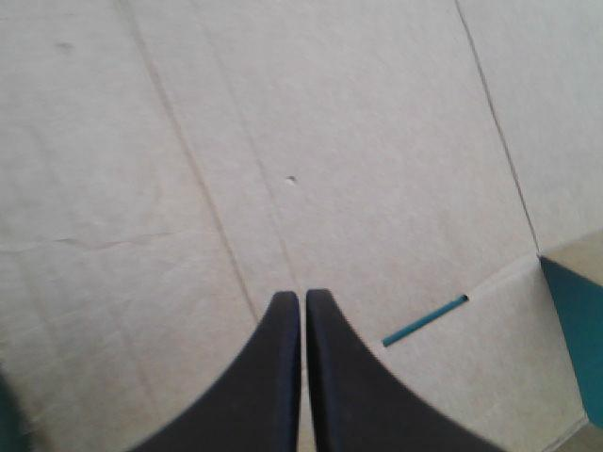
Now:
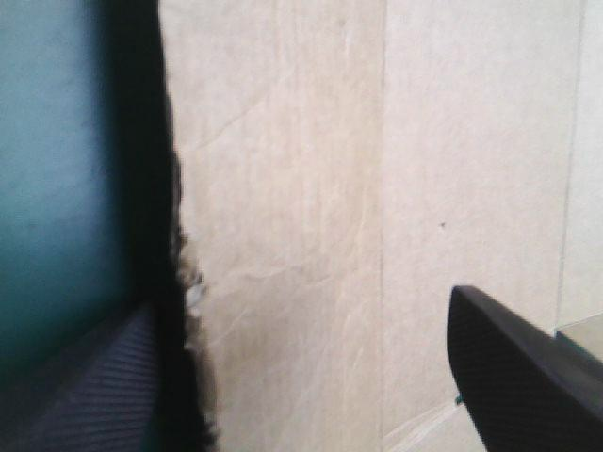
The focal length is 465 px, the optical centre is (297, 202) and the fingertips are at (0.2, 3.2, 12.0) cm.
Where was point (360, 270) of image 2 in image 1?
[176, 234]
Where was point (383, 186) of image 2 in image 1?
[192, 159]
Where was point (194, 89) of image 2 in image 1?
out of view
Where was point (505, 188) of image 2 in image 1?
[374, 125]
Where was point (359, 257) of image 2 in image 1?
[169, 223]
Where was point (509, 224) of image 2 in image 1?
[396, 158]
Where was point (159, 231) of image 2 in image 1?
out of view
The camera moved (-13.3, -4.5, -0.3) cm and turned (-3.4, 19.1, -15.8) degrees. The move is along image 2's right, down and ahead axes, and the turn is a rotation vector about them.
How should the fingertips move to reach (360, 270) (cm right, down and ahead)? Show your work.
In image 1: (176, 234)
Lens distortion: small
Corrected for the turn = (176, 234) rotated by (3.4, -19.1, 15.8) degrees = (-12, 146)
Disparity in x = -12 - 360 = -372 px
Pixels from centre = -12 - 297 = -309 px
Depth = (focal length * move right - pixels from centre * move ahead) / disparity = (465 * (-13.3) - (-309) * (-0.3)) / (-372) = (-6184.5 - 92.7) / (-372) = -6277.2 / (-372) = 16.9 cm
Right of the camera = (x - centre x) * depth / focal length = (360 - 297) * 16.9 / 465 = 2.3 cm
Down from the camera = (y - centre y) * depth / focal length = (270 - 202) * 16.9 / 465 = 2.5 cm
Offset = (right, down, depth) - fingertips = (2.3, 2.5, 16.9) - (0.2, 3.2, 12.0) = (2.1, -0.7, 4.9) cm
Between the fingers? no
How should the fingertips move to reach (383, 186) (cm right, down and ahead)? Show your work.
In image 1: (192, 159)
Lens distortion: small
Corrected for the turn = (192, 159) rotated by (3.4, -19.1, 15.8) degrees = (32, 68)
Disparity in x = 32 - 383 = -351 px
Pixels from centre = 32 - 297 = -265 px
Depth = (focal length * move right - pixels from centre * move ahead) / disparity = (465 * (-13.3) - (-265) * (-0.3)) / (-351) = (-6184.5 - 79.5) / (-351) = -6264 / (-351) = 17.8 cm
Right of the camera = (x - centre x) * depth / focal length = (383 - 297) * 17.8 / 465 = 3.3 cm
Down from the camera = (y - centre y) * depth / focal length = (186 - 202) * 17.8 / 465 = -0.6 cm
Offset = (right, down, depth) - fingertips = (3.3, -0.6, 17.8) - (0.2, 3.2, 12.0) = (3.1, -3.8, 5.8) cm
Between the fingers? no
